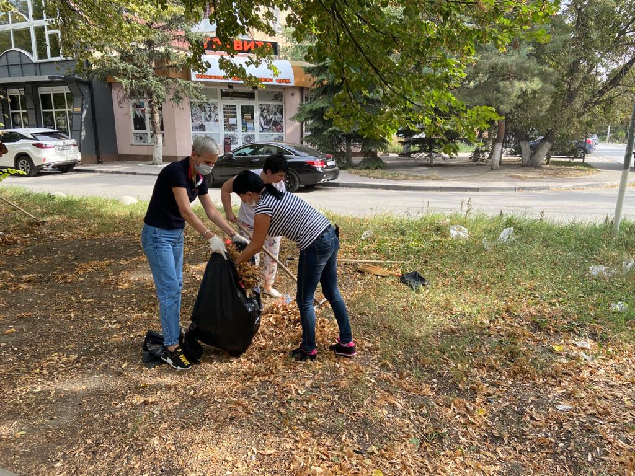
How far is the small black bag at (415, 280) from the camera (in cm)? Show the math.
Edge pixels: (403, 273), (424, 286)
True size ≈ 29.8 cm
Size in the image = √((424 - 403)² + (286 - 273)²) = 25 px
Focal length ≈ 460 px
Distance from the camera = focal length × true size / size in the image = 460 × 29.8 / 25 = 548.3 cm
